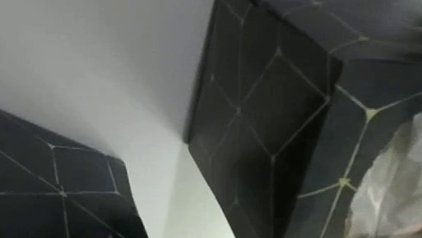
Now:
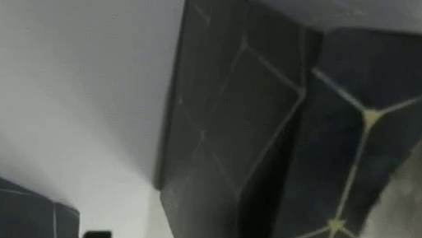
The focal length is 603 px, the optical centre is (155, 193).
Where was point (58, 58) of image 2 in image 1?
[114, 42]
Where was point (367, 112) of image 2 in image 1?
[368, 110]
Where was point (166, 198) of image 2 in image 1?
[197, 150]
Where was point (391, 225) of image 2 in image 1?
[378, 179]
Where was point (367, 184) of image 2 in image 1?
[365, 155]
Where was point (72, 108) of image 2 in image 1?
[123, 81]
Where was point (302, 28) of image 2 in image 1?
[328, 55]
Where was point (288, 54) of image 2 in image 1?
[317, 70]
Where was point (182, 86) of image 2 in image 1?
[213, 66]
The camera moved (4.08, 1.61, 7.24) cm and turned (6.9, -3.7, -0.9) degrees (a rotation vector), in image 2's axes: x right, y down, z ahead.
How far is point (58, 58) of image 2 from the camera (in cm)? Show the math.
In image 1: (114, 42)
Lens distortion: small
Without the rotation = (114, 42) rotated by (-6.9, 3.7, 0.9) degrees = (155, 117)
Parallax in x = 155 - 58 = 97 px
Pixels from centre = 155 - 155 = 0 px
Depth = (focal length · move right - pixels from centre · move ahead) / parallax = (603 · 4.08 - 0 · 7.24) / 97 = (2460.24 - 0) / 97 = 2460.24 / 97 = 25.4 cm
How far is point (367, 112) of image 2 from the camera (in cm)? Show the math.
In image 1: (368, 110)
Lens distortion: small
Without the rotation = (368, 110) rotated by (-6.9, 3.7, 0.9) degrees = (411, 186)
Parallax in y = 186 - 112 = 74 px
Pixels from centre = 186 - 193 = -7 px
Depth = (focal length · move down - pixels from centre · move ahead) / parallax = (603 · 1.61 - (-7) · 7.24) / 74 = (970.83 - (-50.68)) / 74 = 1021.51 / 74 = 13.8 cm
